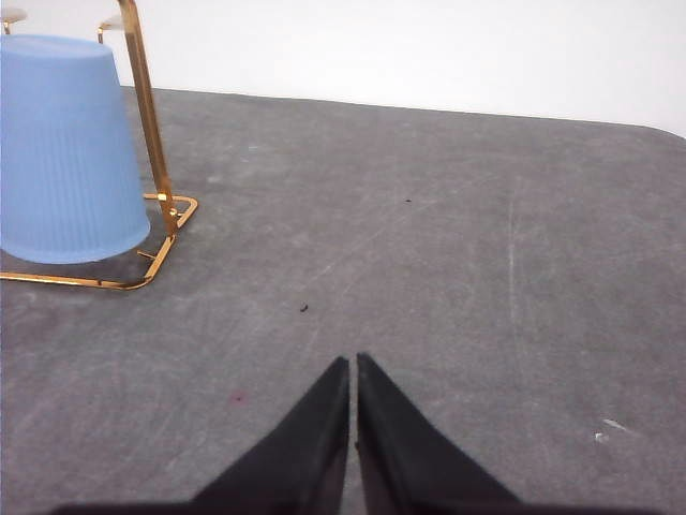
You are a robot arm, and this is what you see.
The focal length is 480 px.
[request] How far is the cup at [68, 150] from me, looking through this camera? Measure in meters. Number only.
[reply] 0.248
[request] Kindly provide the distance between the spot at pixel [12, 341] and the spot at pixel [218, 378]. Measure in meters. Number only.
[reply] 0.122
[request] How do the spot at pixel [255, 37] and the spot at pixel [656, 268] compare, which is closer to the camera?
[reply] spot at pixel [656, 268]
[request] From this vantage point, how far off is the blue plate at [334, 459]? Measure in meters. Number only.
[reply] not found
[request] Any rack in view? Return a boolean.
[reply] true
